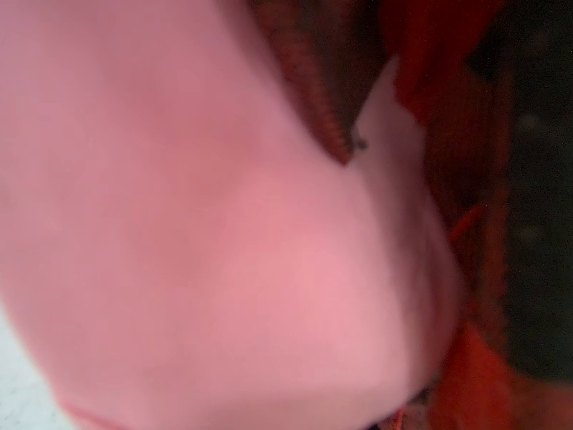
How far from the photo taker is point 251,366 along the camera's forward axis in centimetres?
6.3

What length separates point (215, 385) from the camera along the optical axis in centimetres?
6.5

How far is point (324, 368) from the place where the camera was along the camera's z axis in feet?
0.197

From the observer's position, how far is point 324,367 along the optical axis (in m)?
0.060

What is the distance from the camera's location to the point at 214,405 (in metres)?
0.066
